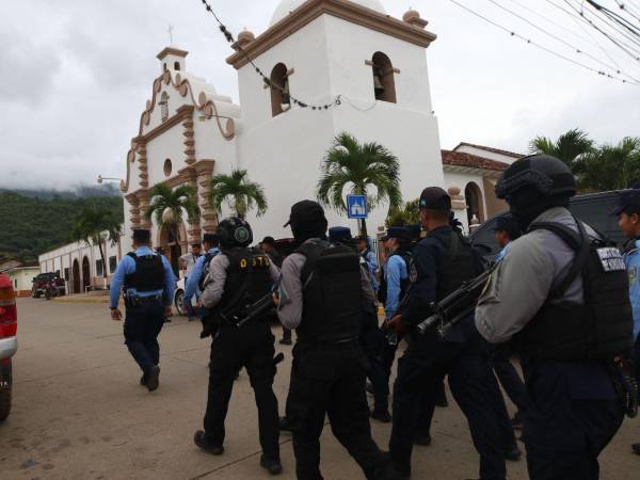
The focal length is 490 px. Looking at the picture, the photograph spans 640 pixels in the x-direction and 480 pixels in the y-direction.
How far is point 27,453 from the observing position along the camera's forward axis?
3.93 metres

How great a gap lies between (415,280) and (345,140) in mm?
10481

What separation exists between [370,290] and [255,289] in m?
0.90

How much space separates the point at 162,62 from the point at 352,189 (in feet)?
53.5

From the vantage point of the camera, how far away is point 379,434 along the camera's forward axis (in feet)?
13.0

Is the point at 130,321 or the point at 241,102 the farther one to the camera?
the point at 241,102

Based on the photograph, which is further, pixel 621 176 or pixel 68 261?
pixel 68 261

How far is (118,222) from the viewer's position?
3025cm

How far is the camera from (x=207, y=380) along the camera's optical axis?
5.94 m

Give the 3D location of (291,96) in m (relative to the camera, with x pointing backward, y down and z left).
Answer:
(-16.78, -4.88, 0.96)

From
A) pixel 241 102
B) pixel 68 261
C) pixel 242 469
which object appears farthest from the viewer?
pixel 68 261

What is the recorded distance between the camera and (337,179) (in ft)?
42.1

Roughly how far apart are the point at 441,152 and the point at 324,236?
1754 cm

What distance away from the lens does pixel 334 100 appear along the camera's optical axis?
15.5 meters

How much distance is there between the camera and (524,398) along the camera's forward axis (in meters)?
2.06

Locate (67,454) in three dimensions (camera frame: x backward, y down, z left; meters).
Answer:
(-3.87, 1.68, 1.98)

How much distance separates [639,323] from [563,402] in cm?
176

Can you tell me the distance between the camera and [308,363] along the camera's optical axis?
2.75 metres

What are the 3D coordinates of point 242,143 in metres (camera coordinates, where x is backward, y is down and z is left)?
(-18.97, -3.71, 2.97)

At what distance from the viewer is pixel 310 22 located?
16.0m

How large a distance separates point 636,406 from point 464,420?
2.47 m

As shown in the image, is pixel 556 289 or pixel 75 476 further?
pixel 75 476

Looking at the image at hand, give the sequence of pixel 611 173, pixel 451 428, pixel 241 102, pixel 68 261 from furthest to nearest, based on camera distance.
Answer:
pixel 68 261, pixel 241 102, pixel 611 173, pixel 451 428
